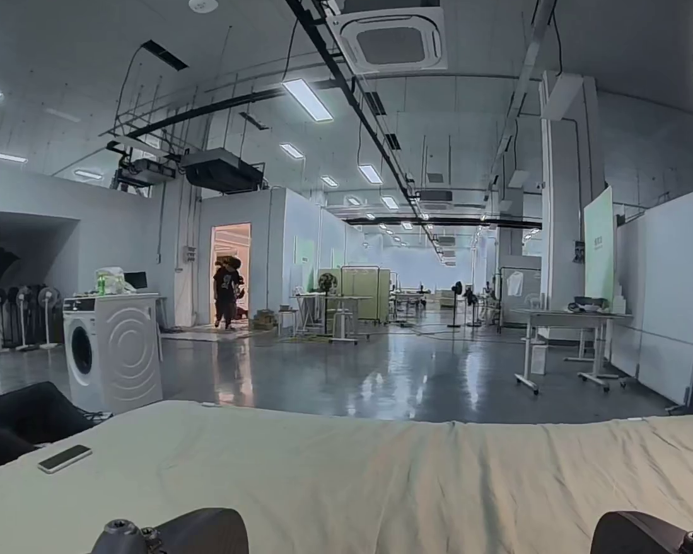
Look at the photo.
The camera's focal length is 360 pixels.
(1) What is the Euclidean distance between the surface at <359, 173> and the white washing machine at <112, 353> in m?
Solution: 6.98
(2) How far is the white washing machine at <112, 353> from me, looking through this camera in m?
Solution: 2.17
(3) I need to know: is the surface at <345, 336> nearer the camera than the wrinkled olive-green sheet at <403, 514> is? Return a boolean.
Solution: False
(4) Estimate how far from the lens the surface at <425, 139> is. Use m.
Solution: 7.69
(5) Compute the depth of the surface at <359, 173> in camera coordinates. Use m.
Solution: 8.25
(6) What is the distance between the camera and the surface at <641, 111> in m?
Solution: 5.05
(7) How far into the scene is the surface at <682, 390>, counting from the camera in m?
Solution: 1.82
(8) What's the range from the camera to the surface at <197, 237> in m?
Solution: 7.83
